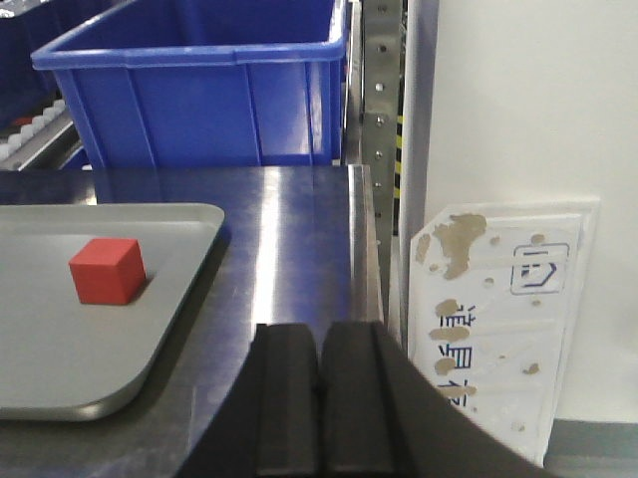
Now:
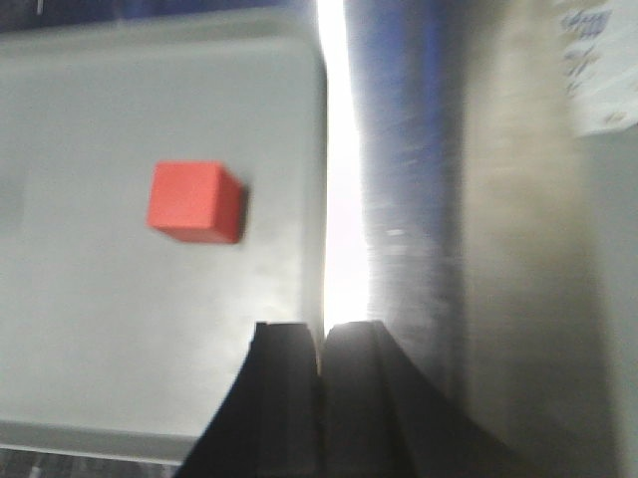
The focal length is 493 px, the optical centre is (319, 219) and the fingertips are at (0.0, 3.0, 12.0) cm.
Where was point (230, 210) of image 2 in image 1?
[131, 279]
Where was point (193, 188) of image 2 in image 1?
[112, 249]
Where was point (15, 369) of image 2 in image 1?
out of view
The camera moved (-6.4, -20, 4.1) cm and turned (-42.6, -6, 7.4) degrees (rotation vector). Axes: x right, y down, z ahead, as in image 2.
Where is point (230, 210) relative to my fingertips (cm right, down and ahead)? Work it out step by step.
Same point in image 1: (131, 279)
Lens distortion: small
With the camera's turn undone = (131, 279) rotated by (42.6, 6, -7.4) degrees = (143, -100)
Disparity in y = -100 - 210 = -310 px
Pixels from centre = -100 - 219 = -319 px
Depth = (focal length * move down - pixels from centre * move ahead) / disparity = (493 * (-20) - (-319) * 4.1) / (-310) = (-9860 - (-1307.9)) / (-310) = -8552.1 / (-310) = 27.6 cm
Right of the camera = (x - centre x) * depth / focal length = (230 - 319) * 27.6 / 493 = -5.0 cm
Down from the camera = (y - centre y) * depth / focal length = (210 - 219) * 27.6 / 493 = -0.5 cm
From the fingertips = (right, down, depth) - fingertips = (-5.0, -0.5, 27.6) - (0.0, 3.0, 12.0) = (-5.0, -3.5, 15.6) cm
Between the fingers? no
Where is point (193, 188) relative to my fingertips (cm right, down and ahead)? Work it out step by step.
Same point in image 1: (112, 249)
Lens distortion: small
With the camera's turn undone = (112, 249) rotated by (42.6, 6, -7.4) degrees = (108, -138)
Disparity in y = -138 - 188 = -326 px
Pixels from centre = -138 - 219 = -357 px
Depth = (focal length * move down - pixels from centre * move ahead) / disparity = (493 * (-20) - (-357) * 4.1) / (-326) = (-9860 - (-1463.7)) / (-326) = -8396.3 / (-326) = 25.8 cm
Right of the camera = (x - centre x) * depth / focal length = (193 - 319) * 25.8 / 493 = -6.6 cm
Down from the camera = (y - centre y) * depth / focal length = (188 - 219) * 25.8 / 493 = -1.6 cm
From the fingertips = (right, down, depth) - fingertips = (-6.6, -1.6, 25.8) - (0.0, 3.0, 12.0) = (-6.6, -4.6, 13.8) cm
Between the fingers? no
